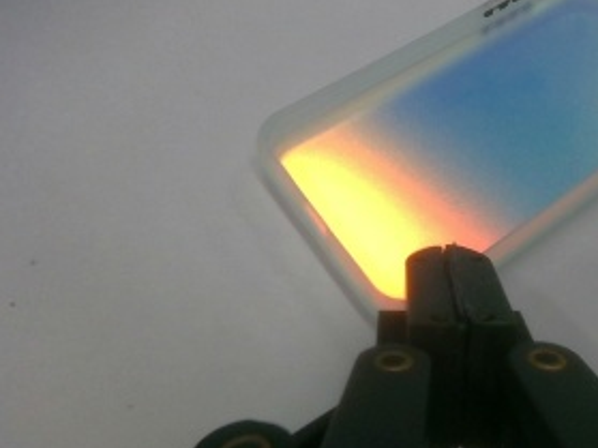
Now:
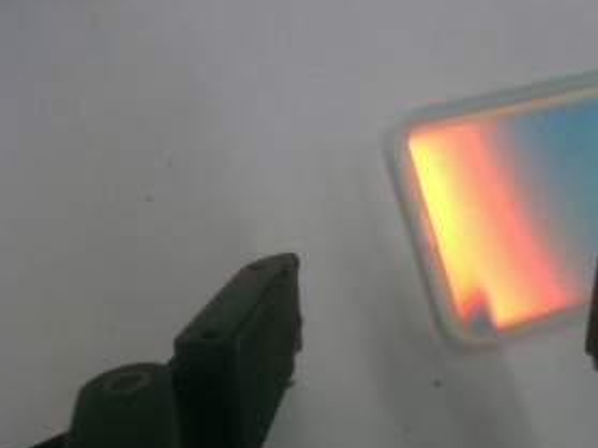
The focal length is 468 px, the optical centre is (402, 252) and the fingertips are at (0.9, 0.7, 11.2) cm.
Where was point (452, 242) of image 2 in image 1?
[351, 227]
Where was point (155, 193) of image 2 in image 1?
[19, 296]
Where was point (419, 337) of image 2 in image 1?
[337, 325]
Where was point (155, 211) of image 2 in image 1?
[22, 316]
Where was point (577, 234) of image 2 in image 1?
[487, 174]
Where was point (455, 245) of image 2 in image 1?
[355, 228]
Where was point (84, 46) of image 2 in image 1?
out of view
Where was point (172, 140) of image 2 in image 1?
[33, 238]
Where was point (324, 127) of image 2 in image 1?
[190, 173]
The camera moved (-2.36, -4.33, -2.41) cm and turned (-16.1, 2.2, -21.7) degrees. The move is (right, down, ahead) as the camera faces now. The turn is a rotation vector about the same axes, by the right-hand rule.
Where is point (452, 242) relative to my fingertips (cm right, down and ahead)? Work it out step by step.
Match in image 1: (351, 227)
Lens distortion: small
With the camera's turn undone = (351, 227) rotated by (16.1, -2.2, 21.7) degrees = (369, 70)
Parallax in y = 70 - 242 = -172 px
Pixels from centre = 70 - 252 = -182 px
Depth = (focal length * move down - pixels from centre * move ahead) / parallax = (468 * (-4.33) - (-182) * (-2.41)) / (-172) = (-2026.44 - 438.62) / (-172) = -2465.06 / (-172) = 14.3 cm
Right of the camera = (x - centre x) * depth / focal length = (452 - 402) * 14.3 / 468 = 1.5 cm
Down from the camera = (y - centre y) * depth / focal length = (242 - 252) * 14.3 / 468 = -0.3 cm
From the fingertips = (right, down, depth) - fingertips = (1.5, -0.3, 14.3) - (0.9, 0.7, 11.2) = (0.6, -1.0, 3.1) cm
Is that point where the fingertips would close? no
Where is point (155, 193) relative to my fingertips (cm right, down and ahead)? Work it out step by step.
Match in image 1: (19, 296)
Lens distortion: small
With the camera's turn undone = (19, 296) rotated by (16.1, -2.2, 21.7) degrees = (2, 2)
Parallax in y = 2 - 193 = -191 px
Pixels from centre = 2 - 252 = -250 px
Depth = (focal length * move down - pixels from centre * move ahead) / parallax = (468 * (-4.33) - (-250) * (-2.41)) / (-191) = (-2026.44 - 602.5) / (-191) = -2628.94 / (-191) = 13.8 cm
Right of the camera = (x - centre x) * depth / focal length = (155 - 402) * 13.8 / 468 = -7.3 cm
Down from the camera = (y - centre y) * depth / focal length = (193 - 252) * 13.8 / 468 = -1.7 cm
From the fingertips = (right, down, depth) - fingertips = (-7.3, -1.7, 13.8) - (0.9, 0.7, 11.2) = (-8.2, -2.4, 2.6) cm
Is that point where the fingertips would close? no
